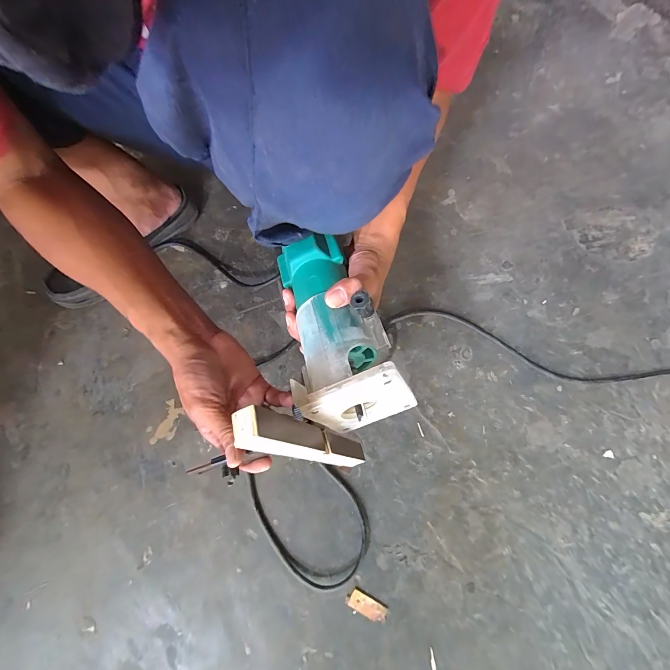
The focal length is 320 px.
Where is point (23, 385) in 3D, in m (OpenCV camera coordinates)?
(-0.487, 0.079, 0.507)

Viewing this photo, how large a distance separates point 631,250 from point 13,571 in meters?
1.057

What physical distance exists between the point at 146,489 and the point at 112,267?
331 mm

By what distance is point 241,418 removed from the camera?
0.200 meters

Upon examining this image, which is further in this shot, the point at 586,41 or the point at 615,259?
the point at 586,41

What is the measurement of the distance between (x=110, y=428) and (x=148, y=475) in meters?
0.094

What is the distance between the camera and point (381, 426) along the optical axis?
1.607 feet

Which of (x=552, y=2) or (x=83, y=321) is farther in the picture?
(x=552, y=2)

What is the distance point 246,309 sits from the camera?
54.3 cm

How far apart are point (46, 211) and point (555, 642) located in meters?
0.767

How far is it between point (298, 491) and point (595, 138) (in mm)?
815

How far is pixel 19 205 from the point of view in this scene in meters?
0.312

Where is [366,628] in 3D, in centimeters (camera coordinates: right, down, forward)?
(4.1, 38.1, 42.1)

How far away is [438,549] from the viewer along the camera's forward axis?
1.469 ft

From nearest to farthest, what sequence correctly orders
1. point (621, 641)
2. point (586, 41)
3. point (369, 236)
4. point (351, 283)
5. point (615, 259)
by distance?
1. point (351, 283)
2. point (369, 236)
3. point (621, 641)
4. point (615, 259)
5. point (586, 41)

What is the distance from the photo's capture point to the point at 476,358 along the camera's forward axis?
516 millimetres

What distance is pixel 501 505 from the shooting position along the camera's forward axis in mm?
460

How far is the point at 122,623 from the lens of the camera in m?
0.427

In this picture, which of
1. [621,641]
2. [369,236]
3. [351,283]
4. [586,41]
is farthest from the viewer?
[586,41]

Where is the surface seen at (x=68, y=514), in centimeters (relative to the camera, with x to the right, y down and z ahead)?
(-37.5, 25.3, 45.7)

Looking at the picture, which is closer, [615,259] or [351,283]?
[351,283]

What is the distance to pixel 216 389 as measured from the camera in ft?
0.981

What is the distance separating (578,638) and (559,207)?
642 millimetres
